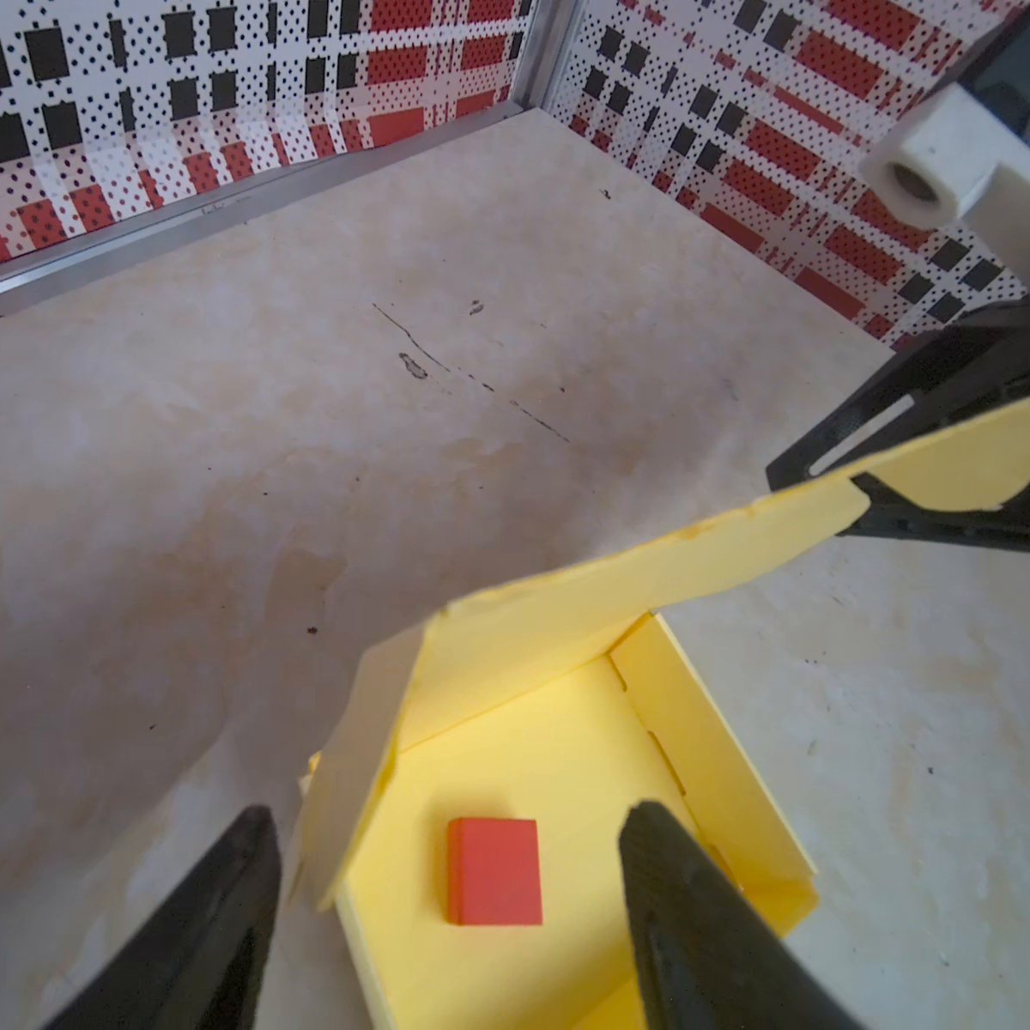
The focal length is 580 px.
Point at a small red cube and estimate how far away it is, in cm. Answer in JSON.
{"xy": [494, 888], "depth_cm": 19.9}
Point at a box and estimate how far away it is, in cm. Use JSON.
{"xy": [535, 705], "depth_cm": 25.2}
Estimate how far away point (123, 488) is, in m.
0.256
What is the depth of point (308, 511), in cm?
27.4
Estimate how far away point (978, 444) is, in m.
0.172
